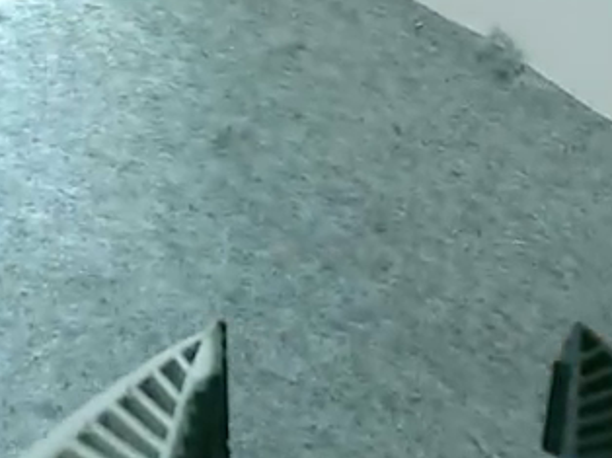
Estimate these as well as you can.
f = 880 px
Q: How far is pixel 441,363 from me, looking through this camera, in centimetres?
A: 30.5cm
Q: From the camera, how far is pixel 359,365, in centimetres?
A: 29.5cm
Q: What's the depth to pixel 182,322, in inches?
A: 11.4in
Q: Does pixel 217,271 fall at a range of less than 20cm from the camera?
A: no
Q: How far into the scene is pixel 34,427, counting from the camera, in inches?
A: 9.9in
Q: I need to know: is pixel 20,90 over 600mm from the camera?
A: no
